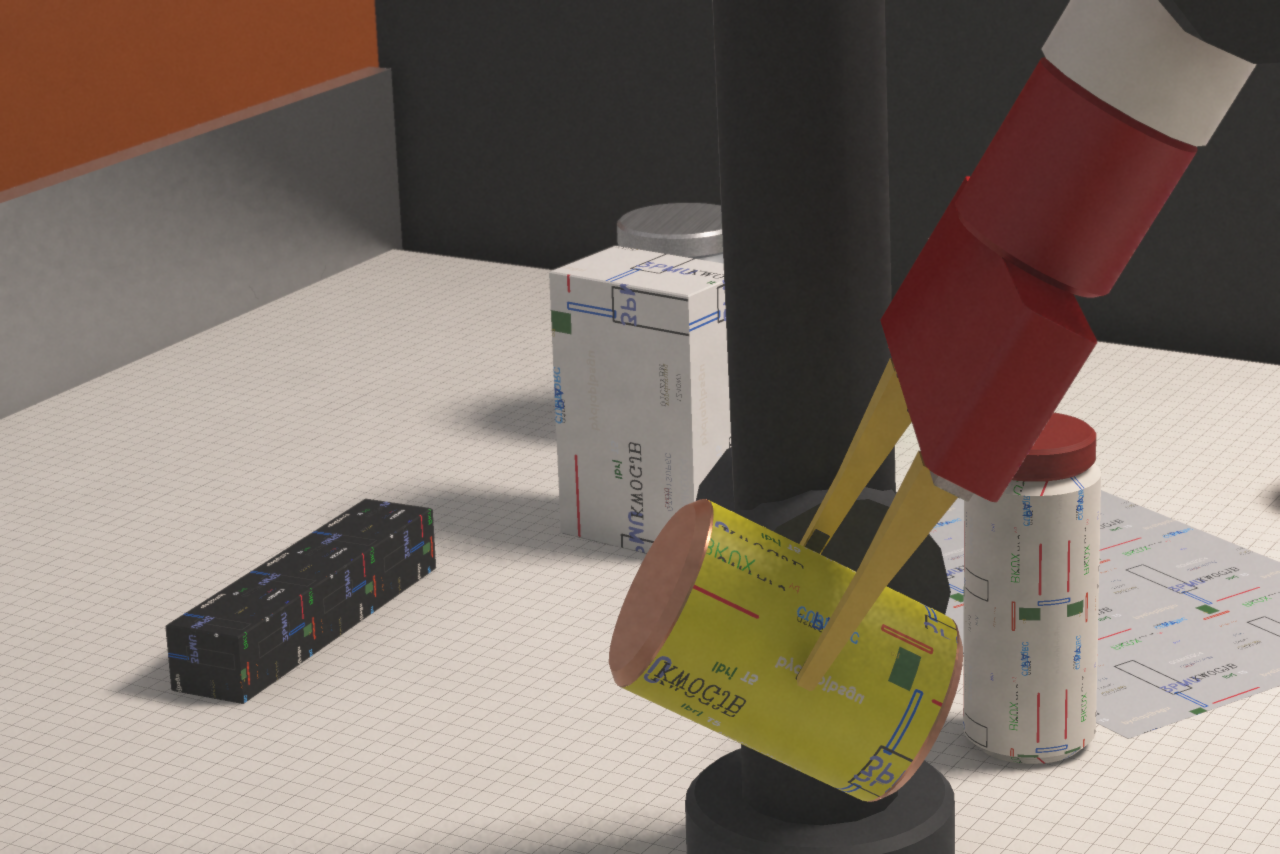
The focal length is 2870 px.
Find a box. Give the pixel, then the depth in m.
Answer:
[299, 600], 1.424 m

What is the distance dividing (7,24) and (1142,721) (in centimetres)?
402.9

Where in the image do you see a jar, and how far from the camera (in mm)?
(1035, 603), 1267 mm

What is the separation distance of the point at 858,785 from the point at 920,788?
0.589 feet

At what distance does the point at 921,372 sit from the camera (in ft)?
3.243

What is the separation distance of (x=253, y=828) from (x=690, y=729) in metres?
0.213

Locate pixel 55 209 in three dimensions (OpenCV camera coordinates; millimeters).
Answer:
(-373, -139, 1830)

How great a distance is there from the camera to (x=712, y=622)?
0.996 m

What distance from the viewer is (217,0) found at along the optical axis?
4.902 metres

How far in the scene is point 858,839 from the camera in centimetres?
116.1

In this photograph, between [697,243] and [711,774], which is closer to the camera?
[711,774]

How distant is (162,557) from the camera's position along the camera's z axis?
157.8 cm

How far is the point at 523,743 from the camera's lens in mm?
1338

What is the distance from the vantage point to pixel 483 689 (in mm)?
1397

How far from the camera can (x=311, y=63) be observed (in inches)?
192.38

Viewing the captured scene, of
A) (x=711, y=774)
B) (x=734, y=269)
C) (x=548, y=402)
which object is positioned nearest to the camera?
(x=734, y=269)

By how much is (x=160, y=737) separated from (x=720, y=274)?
391 mm

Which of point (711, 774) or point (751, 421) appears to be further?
point (711, 774)

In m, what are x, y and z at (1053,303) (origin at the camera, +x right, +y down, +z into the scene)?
(0.135, -0.040, 0.939)
